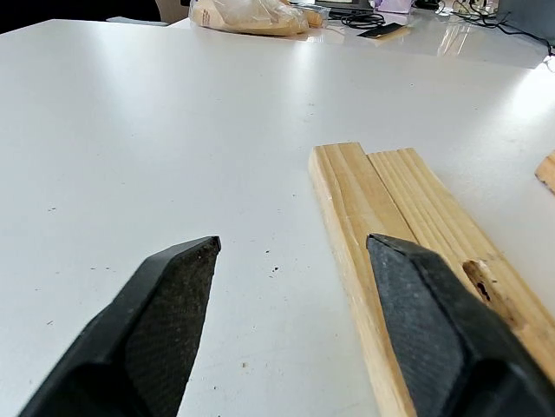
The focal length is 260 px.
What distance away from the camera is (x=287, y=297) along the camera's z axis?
0.12 m

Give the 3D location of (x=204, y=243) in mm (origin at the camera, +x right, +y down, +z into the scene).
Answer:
(-28, 6, 90)

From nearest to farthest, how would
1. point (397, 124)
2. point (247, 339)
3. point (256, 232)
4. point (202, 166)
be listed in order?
point (247, 339), point (256, 232), point (202, 166), point (397, 124)

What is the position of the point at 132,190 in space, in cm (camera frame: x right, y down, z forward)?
(-9.7, -2.2, 16.5)

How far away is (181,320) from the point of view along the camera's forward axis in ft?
0.23

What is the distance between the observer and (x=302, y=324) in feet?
0.38

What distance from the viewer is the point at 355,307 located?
0.389 feet

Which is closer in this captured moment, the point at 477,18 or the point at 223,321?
the point at 223,321

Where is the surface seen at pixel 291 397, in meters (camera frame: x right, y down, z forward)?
(0.002, 0.063, 0.097)

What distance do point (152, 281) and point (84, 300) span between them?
81mm

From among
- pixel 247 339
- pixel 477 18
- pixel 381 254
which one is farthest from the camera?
pixel 477 18

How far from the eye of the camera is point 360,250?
12.6 cm

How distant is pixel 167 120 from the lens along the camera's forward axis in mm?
226

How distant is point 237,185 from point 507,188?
20.1 centimetres

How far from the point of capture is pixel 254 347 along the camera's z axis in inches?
4.23

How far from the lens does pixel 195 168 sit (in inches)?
7.27

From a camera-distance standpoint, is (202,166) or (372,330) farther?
(202,166)

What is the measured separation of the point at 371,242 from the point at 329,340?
0.05 m

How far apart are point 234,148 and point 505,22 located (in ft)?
3.50

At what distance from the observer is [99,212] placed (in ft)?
0.49

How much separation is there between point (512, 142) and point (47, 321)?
0.36 meters

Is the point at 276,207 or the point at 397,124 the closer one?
the point at 276,207

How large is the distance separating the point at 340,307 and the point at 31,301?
0.14m
